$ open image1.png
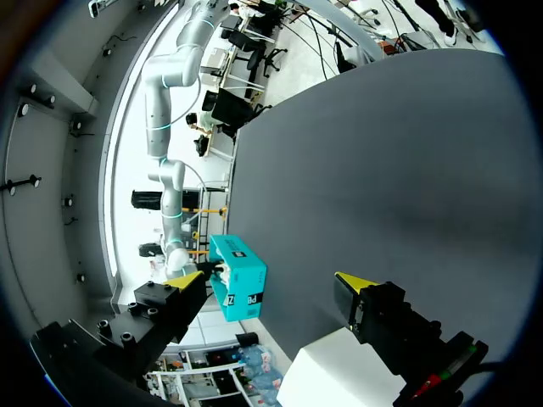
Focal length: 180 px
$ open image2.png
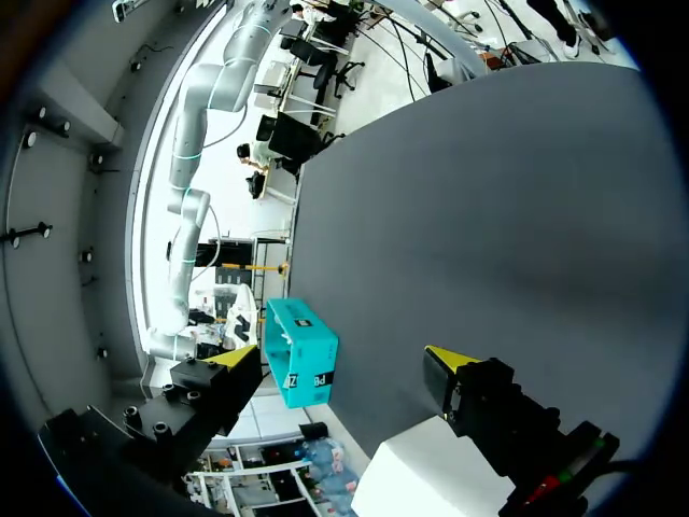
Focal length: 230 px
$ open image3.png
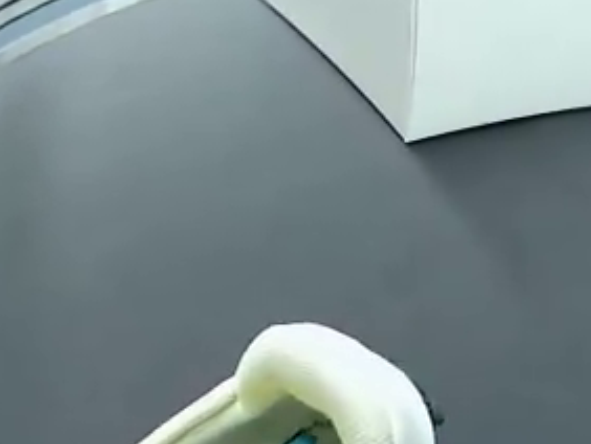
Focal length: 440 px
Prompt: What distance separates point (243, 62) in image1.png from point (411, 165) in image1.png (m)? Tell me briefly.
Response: Roughly 4.241 metres in a straight line.

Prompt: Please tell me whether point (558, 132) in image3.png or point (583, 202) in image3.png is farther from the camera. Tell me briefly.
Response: Probably point (558, 132) in image3.png.

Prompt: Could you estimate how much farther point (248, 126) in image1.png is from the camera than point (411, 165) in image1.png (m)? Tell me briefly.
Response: Approximately 0.760 metres.

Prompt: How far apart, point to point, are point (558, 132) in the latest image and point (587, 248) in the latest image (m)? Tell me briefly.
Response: ~0.111 metres

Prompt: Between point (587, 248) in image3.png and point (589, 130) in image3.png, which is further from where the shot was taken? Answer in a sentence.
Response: Point (589, 130) in image3.png sits farther back.

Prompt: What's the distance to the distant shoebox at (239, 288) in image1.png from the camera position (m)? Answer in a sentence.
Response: The depth is 0.651 metres.

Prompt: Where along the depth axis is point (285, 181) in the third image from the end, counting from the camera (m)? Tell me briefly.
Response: 0.626 metres or so.

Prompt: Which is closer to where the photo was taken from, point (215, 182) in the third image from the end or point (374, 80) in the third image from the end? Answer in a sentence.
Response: Point (374, 80) in the third image from the end sits closer.

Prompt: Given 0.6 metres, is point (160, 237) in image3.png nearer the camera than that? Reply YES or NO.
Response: YES

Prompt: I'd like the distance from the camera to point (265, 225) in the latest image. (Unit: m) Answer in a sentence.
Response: I'd estimate 0.252 metres.

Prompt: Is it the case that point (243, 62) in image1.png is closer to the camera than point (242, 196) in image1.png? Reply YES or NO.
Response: NO

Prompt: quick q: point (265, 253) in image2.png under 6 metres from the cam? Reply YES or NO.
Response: YES

